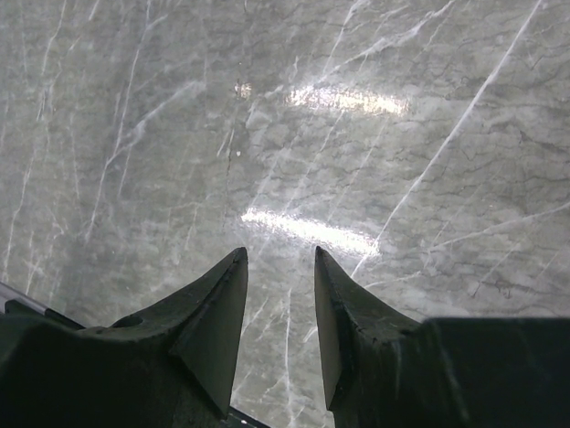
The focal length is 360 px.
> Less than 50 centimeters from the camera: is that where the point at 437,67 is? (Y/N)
Y
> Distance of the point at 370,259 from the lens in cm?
27.6 centimeters
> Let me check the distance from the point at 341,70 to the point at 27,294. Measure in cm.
53.0 centimeters
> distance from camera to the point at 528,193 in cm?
22.2 centimeters
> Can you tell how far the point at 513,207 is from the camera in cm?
22.7 centimeters
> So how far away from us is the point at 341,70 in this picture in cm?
26.5 centimeters
